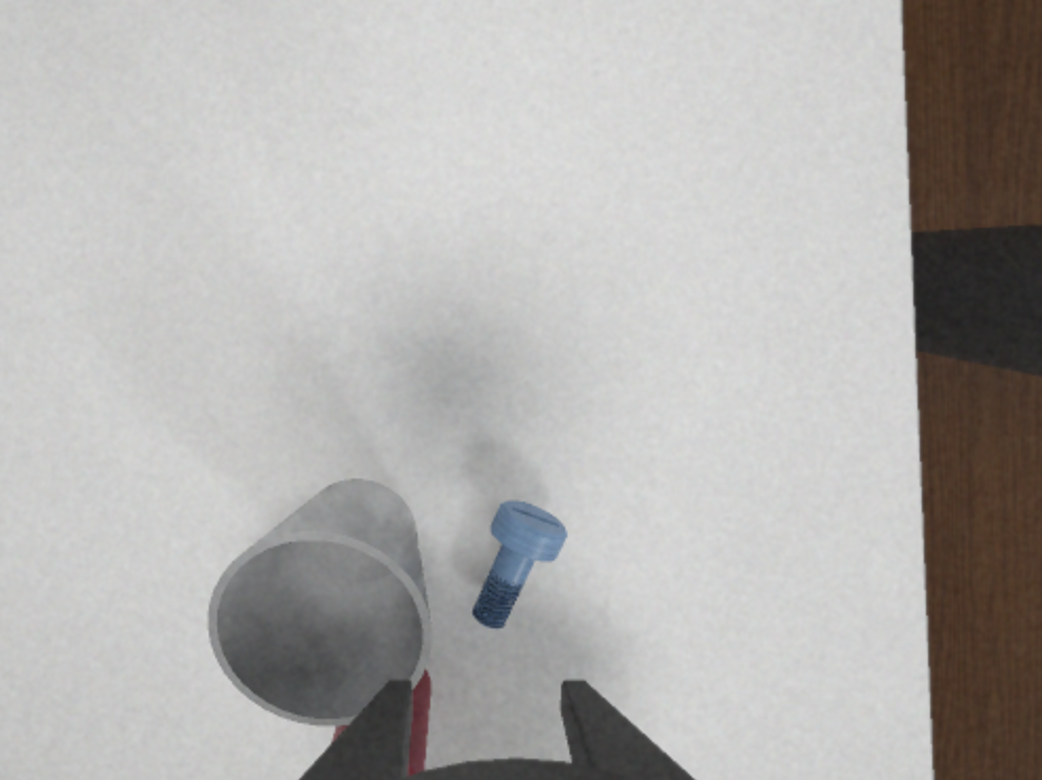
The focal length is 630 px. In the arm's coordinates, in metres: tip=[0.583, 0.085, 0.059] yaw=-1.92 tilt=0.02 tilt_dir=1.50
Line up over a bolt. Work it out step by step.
Bolt: pixel (522, 544)
Where the gripper would land: (479, 530)
Gap right in the image: about 0.016 m
Gap up in the image: about 0.007 m (as if seen from straight overhead; perspective puts the point's pixel below the landing spot)
Image right, in the arm's axes = (cos(yaw), sin(yaw)) = (cos(-1.92), sin(-1.92)) = (-0.342, -0.940)
Image up, in the arm's axes = (-sin(yaw), cos(yaw)) = (0.940, -0.342)
Move = gap right * image right + gap up * image up = 0.016 * (-0.342, -0.940) + 0.007 * (0.940, -0.342) = (0.001, -0.017) m
Target = tip + move = (0.583, 0.085) + (0.001, -0.017) = (0.584, 0.068) m
Length of the move = sqrt(0.001^2 + (-0.017)^2) = 0.017 m
Lined up before the move (within 0.02 m)? 0.017 < 0.02, so yes
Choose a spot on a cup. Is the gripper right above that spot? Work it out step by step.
Cup: pixel (325, 606)
Where the gripper would land: (479, 530)
Gap right in the image: about -0.064 m
Gap up in the image: about -0.025 m
Image right, in the arm's axes = (cos(yaw), sin(yaw)) = (cos(-1.92), sin(-1.92)) = (-0.342, -0.940)
Image up, in the arm's axes = (-sin(yaw), cos(yaw)) = (0.940, -0.342)
Move = gap right * image right + gap up * image up = -0.064 * (-0.342, -0.940) + (-0.025) * (0.940, -0.342) = (-0.002, 0.069) m
Target = tip + move = (0.583, 0.085) + (-0.002, 0.069) = (0.581, 0.154) m
Length of the move = sqrt((-0.002)^2 + 0.069^2) = 0.069 m
Lined up (within 0.02 m)? 0.069 >= 0.02, so no
